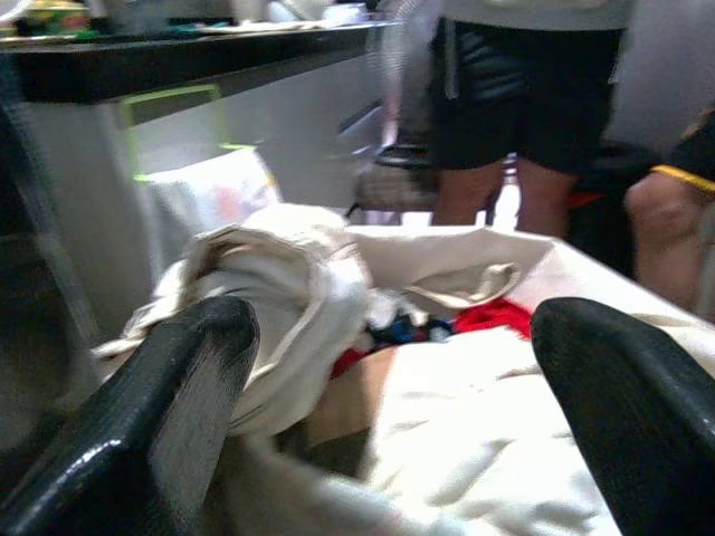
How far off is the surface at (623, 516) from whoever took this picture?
Estimated at 72 millimetres.
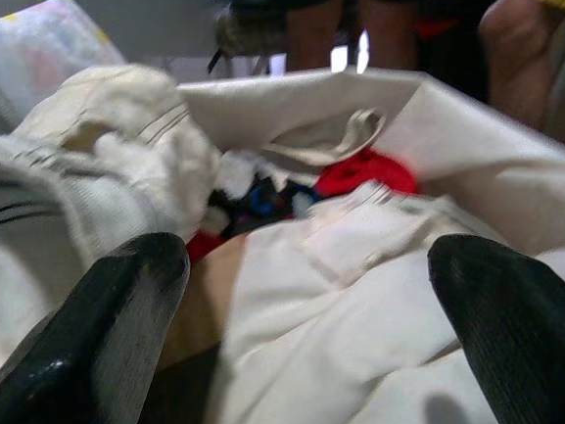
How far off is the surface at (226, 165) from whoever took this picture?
Estimated at 394 millimetres.
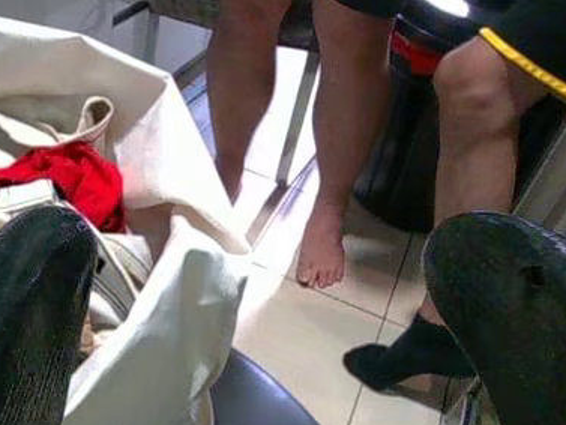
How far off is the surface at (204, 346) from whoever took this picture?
Estimated at 315 millimetres.
